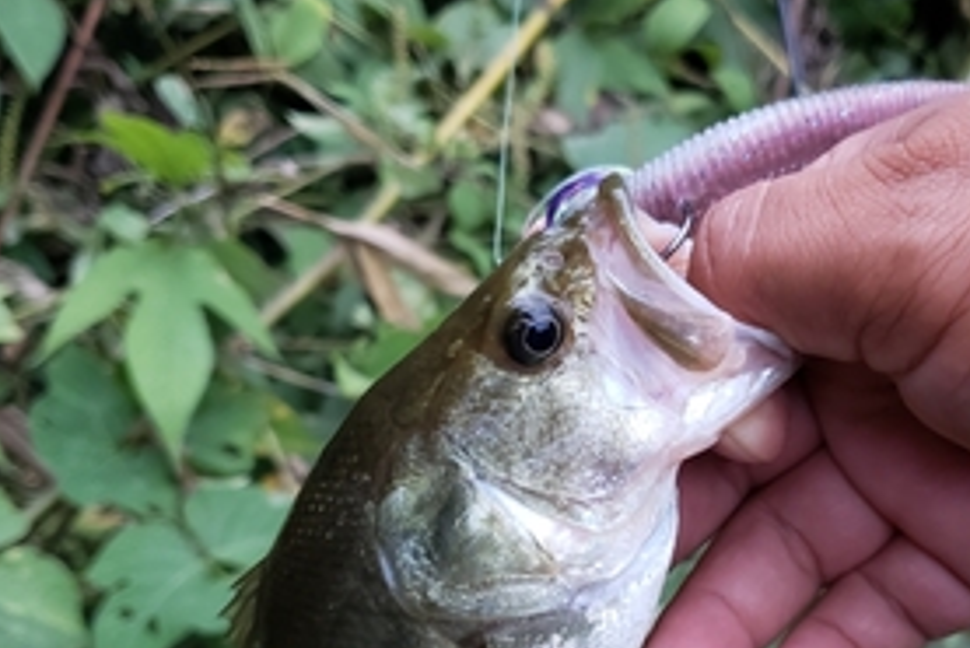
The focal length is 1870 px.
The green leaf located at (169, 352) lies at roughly fifty-eight centimetres from the camera.
